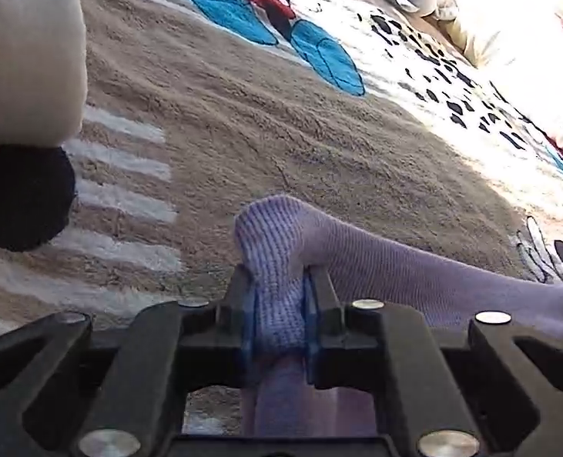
Ranking pixel (501, 27) and pixel (500, 379) by distance from the camera, which comes out farther?
a: pixel (500, 379)
b: pixel (501, 27)
Answer:
b: pixel (501, 27)
From this vantage point, how far off is pixel (346, 321)?
a: 11.1 centimetres
b: 7.0 centimetres
Answer:
a: 11.1 centimetres
Distance from pixel (501, 27) to pixel (286, 143)?
a: 74.1 centimetres
b: 49.5 centimetres
Answer:
a: 74.1 centimetres
Of pixel (286, 143) and pixel (446, 21), which is a longer way from the camera?
a: pixel (446, 21)
b: pixel (286, 143)
Answer:
a: pixel (446, 21)
So how far away from us is pixel (467, 9) in this picture?
a: 134.1 centimetres
b: 93.7 centimetres
Answer:
b: 93.7 centimetres
Estimate the distance from the camera to pixel (435, 384).
a: 4.7 centimetres
b: 7.7 centimetres
Answer:
b: 7.7 centimetres
Please compute the straight-line distance between pixel (500, 379) and pixel (346, 321).
a: 0.6 centimetres
b: 2.0 centimetres
c: 1.1 centimetres
d: 3.6 centimetres
Answer:
d: 3.6 centimetres
